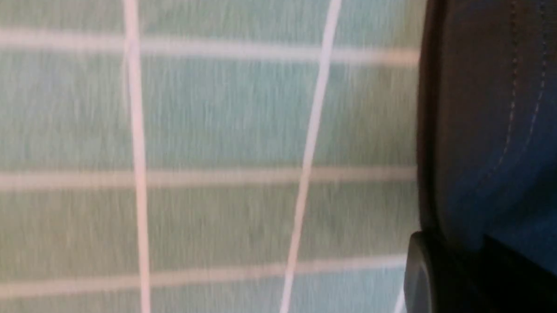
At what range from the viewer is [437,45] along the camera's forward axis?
0.11 m

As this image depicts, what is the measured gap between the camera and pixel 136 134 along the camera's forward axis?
10.8 centimetres

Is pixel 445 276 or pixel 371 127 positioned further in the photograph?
pixel 371 127

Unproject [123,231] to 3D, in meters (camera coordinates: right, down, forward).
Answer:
(-0.044, 0.022, 0.121)

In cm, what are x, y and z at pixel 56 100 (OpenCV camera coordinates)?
(-5.2, -1.3, 10.0)

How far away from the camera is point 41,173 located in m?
0.11

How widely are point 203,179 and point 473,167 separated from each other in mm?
79

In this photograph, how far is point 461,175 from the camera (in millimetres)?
125

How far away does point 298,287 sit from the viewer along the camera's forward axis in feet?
0.48

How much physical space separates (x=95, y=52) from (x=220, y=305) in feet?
0.30

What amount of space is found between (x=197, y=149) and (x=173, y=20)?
3.4 cm

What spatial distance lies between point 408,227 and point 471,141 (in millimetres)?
39

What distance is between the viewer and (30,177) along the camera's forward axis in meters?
0.11

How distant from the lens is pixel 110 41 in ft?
0.31

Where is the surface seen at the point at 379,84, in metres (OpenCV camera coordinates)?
(0.028, -0.020, 0.116)

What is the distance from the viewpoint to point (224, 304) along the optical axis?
0.14 meters

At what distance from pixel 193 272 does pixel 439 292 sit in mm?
77

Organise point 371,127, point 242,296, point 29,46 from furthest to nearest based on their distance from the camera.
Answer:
point 242,296, point 371,127, point 29,46

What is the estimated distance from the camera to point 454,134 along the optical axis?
12.0 cm

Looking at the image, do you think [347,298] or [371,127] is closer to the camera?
[371,127]

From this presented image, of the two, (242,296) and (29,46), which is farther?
(242,296)

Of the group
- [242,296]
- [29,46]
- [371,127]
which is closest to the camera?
[29,46]

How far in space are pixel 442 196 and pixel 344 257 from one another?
0.04 m
